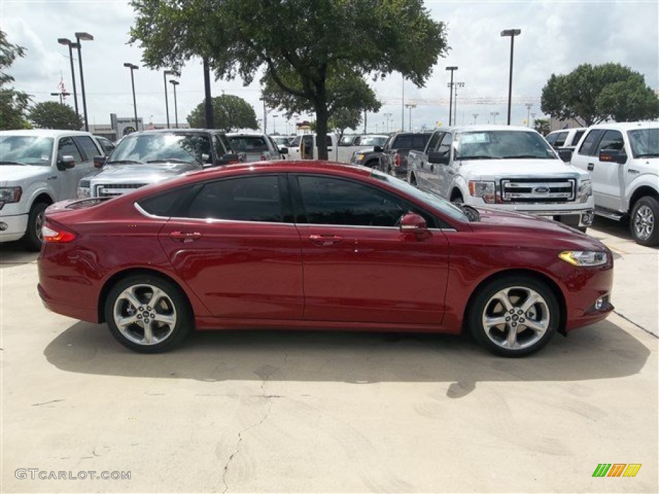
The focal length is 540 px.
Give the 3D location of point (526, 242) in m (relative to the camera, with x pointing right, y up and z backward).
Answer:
(1.55, 0.04, -4.25)

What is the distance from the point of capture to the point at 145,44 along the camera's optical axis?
15.7m

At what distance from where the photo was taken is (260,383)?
4.03 m

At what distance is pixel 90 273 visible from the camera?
436cm

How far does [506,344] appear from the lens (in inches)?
172

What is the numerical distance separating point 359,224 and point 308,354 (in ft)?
3.85

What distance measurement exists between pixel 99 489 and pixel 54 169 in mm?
7430

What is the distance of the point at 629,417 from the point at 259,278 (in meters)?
2.78

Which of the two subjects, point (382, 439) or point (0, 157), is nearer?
point (382, 439)

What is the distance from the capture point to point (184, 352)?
4.57m

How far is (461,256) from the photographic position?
4195mm

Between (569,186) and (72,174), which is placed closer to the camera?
(569,186)

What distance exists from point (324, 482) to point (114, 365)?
225cm

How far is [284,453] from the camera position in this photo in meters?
3.17

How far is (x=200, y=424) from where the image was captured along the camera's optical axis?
3475mm

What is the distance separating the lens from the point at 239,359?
14.6ft

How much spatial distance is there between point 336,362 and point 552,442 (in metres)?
1.70

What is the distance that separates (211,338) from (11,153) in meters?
6.40

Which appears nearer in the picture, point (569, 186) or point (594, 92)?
point (569, 186)

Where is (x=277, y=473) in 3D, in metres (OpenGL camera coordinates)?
(-0.29, -1.25, -2.98)

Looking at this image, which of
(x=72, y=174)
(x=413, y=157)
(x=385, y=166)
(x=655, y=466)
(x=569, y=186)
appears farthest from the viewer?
(x=385, y=166)

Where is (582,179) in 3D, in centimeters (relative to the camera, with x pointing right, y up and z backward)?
(365, 98, -778)

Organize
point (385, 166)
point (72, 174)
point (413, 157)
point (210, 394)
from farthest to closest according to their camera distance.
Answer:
point (385, 166)
point (413, 157)
point (72, 174)
point (210, 394)
